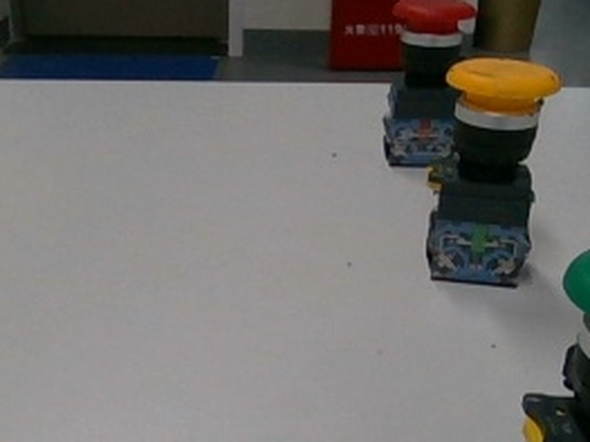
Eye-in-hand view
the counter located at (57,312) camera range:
0.322m
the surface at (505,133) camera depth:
0.325m
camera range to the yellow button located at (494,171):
0.332m
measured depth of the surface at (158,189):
0.430m
